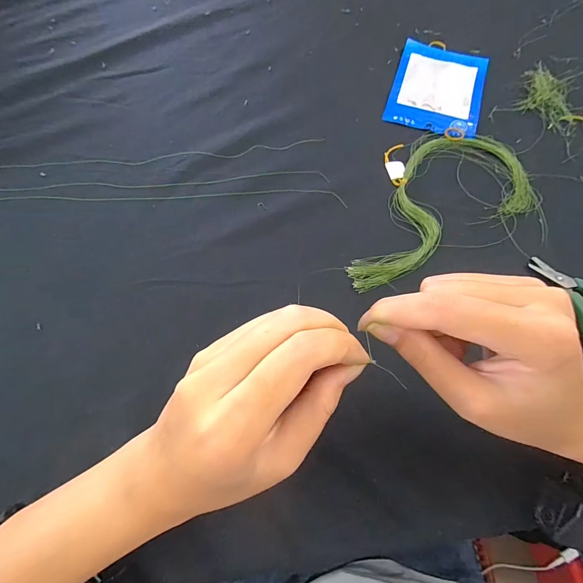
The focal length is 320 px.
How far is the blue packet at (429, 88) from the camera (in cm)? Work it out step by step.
Opposite edges: (393, 79), (482, 101)
Real size ≈ 10.6 cm
Size in the image = √((482 - 393)² + (101 - 79)²) = 92 px
Distance = focal length · real size / size in the image = 320 · 10.6 / 92 = 36.9 cm
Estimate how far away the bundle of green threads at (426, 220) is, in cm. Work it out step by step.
Opposite edges: (346, 270), (531, 184)
Real size ≈ 19.8 cm
Size in the image = √((531 - 346)² + (270 - 184)²) = 204 px
Distance = focal length · real size / size in the image = 320 · 19.8 / 204 = 31.1 cm
